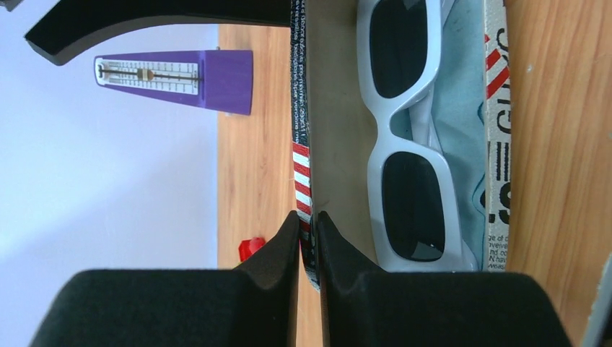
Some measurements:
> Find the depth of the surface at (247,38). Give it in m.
Somewhere near 0.463 m.
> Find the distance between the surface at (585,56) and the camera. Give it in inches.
4.1 in, roughly.
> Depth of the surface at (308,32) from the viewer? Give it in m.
Estimated at 0.129 m.
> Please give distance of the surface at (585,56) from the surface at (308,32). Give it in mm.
That's roughly 99 mm.
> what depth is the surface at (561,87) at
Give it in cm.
It's about 11.1 cm away.
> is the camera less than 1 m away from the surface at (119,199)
yep
